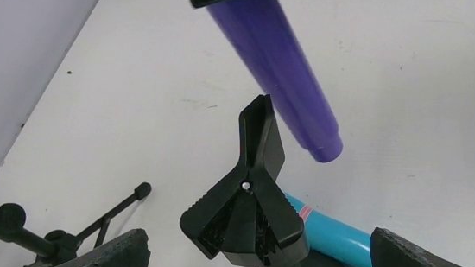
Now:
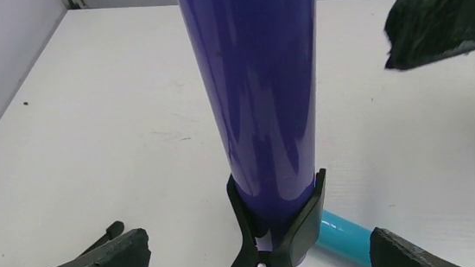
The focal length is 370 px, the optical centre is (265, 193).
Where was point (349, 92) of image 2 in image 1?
[377, 60]
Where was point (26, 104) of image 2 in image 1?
[69, 73]
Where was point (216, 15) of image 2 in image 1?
moved
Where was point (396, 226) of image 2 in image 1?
[413, 197]
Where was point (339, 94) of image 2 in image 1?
[367, 63]
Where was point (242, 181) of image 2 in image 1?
moved
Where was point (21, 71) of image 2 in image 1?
[66, 41]
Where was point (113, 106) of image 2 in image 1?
[147, 75]
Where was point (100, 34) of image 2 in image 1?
[138, 5]
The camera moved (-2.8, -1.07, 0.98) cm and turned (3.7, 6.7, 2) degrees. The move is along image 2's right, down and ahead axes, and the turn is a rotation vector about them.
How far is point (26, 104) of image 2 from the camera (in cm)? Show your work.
Match in image 1: (69, 73)
Lens distortion: too large to triangulate
Depth by eye ≈ 53.8 cm
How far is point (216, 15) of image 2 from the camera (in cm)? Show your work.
Match in image 1: it moved, so can't triangulate
Depth by eye ≈ 8.2 cm
